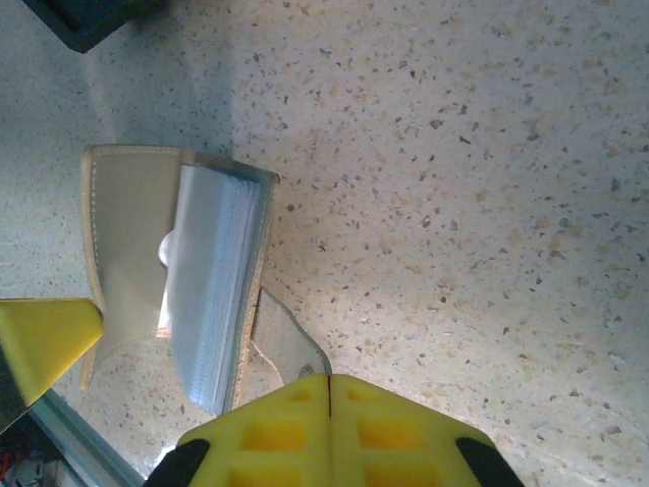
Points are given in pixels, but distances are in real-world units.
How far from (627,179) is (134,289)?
191mm

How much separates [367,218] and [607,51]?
88 mm

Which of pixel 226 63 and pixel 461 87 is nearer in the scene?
pixel 461 87

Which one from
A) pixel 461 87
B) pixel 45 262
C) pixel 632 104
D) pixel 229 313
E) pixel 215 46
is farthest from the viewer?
pixel 45 262

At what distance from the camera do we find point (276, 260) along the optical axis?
18.3cm

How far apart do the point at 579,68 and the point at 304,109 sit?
10.1cm

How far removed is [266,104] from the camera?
0.185m

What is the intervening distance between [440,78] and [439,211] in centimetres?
4.6

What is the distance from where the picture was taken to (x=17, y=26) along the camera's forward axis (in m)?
0.356

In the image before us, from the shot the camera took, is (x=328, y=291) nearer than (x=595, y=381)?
No

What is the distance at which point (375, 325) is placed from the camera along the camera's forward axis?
0.504 feet

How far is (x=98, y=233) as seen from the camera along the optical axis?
0.530ft

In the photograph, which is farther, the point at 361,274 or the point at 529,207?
the point at 361,274

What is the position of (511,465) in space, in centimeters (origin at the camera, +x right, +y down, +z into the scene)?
(6.0, 7.1, 12.6)

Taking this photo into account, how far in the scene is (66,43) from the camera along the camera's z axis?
0.740 ft

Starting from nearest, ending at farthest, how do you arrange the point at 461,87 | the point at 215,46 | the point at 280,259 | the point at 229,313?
the point at 461,87 → the point at 229,313 → the point at 280,259 → the point at 215,46

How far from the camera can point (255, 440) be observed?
0.071 meters

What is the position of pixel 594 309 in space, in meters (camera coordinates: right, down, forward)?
(0.077, 0.019, 0.113)

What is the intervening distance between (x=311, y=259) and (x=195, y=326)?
2.27 inches

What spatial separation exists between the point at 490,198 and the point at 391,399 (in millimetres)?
81

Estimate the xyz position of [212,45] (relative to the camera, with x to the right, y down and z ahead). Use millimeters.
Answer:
(-58, -102, 206)

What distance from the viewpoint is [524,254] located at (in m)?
0.123

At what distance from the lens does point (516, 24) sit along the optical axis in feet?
0.405
